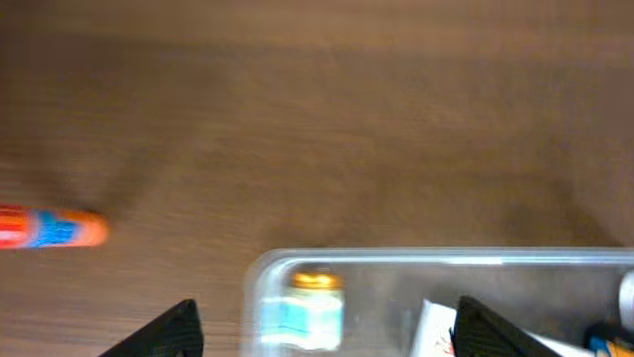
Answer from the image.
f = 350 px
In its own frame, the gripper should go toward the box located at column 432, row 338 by 72 millimeters to the right and 130 millimeters down.
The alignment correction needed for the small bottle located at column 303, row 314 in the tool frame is 19 millimeters to the left and 105 millimeters down.
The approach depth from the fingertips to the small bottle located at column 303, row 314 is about 105 millimeters.
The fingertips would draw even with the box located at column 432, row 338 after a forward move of 107 millimeters.
